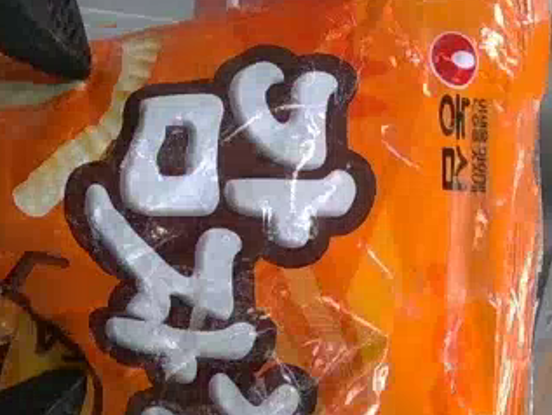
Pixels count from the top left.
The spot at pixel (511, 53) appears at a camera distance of 167mm.
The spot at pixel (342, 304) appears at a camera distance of 158mm.
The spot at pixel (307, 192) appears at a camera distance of 156mm.
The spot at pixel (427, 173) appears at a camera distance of 160mm.
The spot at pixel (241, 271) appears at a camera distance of 159mm.
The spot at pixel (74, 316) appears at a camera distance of 178mm.
